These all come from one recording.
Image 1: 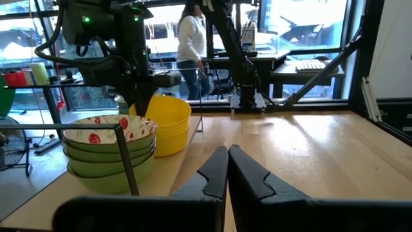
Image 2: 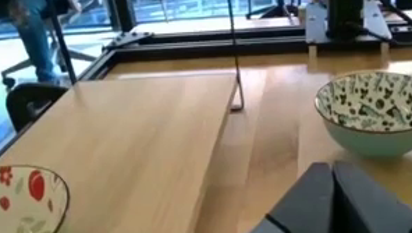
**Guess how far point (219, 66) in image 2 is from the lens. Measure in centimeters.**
66.4 centimetres

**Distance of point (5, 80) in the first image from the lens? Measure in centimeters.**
204.4 centimetres

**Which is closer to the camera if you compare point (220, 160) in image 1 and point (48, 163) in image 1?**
point (220, 160) in image 1

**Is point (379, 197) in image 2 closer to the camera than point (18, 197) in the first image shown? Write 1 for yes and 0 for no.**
1

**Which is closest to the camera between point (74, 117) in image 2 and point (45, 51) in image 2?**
point (74, 117) in image 2

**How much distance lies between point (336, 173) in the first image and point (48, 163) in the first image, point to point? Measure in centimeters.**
251.9 centimetres

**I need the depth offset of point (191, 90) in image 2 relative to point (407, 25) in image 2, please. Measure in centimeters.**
-13.7 centimetres

